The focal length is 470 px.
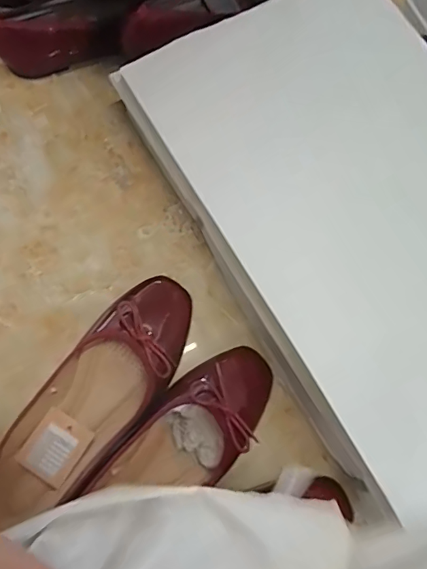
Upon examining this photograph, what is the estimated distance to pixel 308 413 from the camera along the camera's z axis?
425 mm

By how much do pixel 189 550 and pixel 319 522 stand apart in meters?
0.068

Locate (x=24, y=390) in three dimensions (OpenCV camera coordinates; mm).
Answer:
(-166, 93, 384)

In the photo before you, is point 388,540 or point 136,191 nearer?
point 388,540

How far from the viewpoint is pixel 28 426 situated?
0.362 m

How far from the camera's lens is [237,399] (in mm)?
395

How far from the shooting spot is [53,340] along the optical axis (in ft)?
1.323

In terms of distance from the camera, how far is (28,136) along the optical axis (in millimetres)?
448

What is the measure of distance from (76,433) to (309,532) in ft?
0.675

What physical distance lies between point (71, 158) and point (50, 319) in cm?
16.2

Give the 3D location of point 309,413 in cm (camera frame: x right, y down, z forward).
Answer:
(8.1, 11.6, 42.5)

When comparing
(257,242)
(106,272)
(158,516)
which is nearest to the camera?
(158,516)

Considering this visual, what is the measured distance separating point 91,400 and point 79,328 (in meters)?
0.068

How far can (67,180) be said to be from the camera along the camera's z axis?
0.443 meters

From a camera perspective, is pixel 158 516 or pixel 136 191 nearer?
pixel 158 516

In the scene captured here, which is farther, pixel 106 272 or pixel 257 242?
pixel 257 242

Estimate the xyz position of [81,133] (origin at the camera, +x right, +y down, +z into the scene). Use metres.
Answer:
(-0.135, -0.149, 0.462)

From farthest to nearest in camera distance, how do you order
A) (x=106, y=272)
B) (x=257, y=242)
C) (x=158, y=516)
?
(x=257, y=242) → (x=106, y=272) → (x=158, y=516)

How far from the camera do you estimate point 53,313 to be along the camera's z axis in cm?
41.0

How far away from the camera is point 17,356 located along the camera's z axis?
0.392 meters

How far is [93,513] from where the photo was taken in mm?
232

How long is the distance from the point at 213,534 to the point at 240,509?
0.019 m

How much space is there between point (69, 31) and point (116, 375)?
0.325 m
